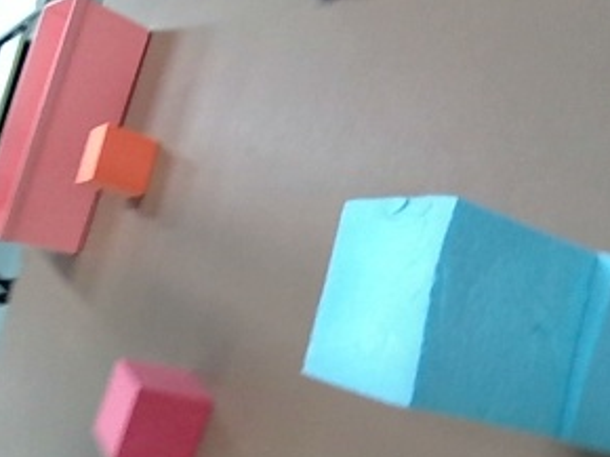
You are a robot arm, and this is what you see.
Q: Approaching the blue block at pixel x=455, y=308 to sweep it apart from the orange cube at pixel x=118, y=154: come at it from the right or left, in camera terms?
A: Left.
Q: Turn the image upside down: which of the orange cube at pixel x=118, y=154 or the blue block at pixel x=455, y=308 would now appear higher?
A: The blue block.
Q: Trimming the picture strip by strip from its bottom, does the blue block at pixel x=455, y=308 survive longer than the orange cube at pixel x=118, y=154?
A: No.
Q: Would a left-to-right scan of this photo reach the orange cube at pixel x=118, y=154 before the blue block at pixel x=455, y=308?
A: Yes.
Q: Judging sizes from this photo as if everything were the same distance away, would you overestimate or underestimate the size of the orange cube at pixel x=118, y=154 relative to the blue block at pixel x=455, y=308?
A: Underestimate.
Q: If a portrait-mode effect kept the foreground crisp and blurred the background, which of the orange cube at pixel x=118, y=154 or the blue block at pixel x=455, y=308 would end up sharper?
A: The blue block.
